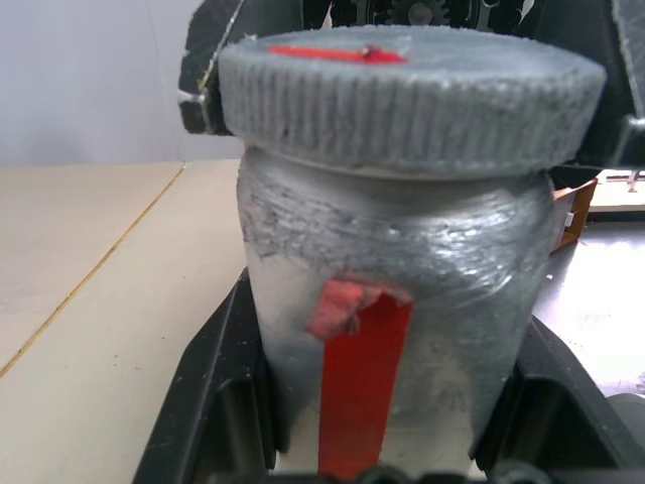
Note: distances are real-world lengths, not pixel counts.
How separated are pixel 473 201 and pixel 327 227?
20mm

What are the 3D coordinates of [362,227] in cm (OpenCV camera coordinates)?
(0.5, -0.2, 5.2)

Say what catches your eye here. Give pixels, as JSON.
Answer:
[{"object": "jar", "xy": [393, 292]}]

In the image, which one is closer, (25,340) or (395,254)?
(395,254)

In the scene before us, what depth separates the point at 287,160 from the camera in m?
0.055

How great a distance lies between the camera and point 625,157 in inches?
2.06

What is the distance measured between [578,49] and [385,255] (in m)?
0.047

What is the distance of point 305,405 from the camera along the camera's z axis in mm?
62

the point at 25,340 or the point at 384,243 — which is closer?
the point at 384,243

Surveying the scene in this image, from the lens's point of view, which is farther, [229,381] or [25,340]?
[25,340]

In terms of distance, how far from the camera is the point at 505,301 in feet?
0.178

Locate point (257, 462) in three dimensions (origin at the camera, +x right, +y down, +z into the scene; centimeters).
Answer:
(-1.1, 3.6, 6.5)

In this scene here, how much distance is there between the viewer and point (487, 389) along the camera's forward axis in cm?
5.9

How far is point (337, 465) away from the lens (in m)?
0.065

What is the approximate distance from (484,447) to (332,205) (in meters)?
0.051

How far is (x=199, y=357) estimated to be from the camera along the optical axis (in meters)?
0.062

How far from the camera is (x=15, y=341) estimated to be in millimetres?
288
